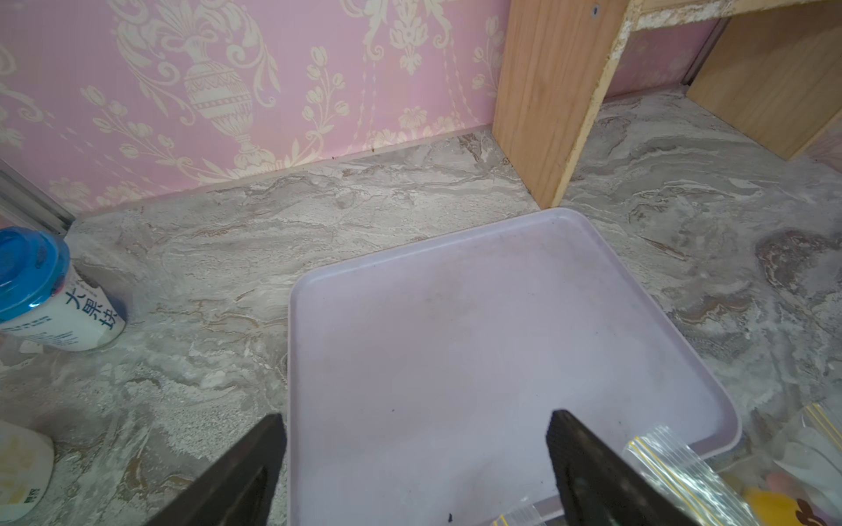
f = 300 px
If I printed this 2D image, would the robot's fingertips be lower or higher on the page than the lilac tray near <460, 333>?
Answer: Lower
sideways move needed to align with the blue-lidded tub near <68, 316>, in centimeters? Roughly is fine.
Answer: left: 34
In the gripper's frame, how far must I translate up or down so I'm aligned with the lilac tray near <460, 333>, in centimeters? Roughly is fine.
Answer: down: 12
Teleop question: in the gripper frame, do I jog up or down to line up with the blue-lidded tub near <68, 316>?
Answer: down
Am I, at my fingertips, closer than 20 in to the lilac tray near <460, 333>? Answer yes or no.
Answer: Yes
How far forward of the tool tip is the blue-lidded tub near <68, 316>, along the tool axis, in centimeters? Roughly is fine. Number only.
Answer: 17
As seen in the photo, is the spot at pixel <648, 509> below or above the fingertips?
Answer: Below
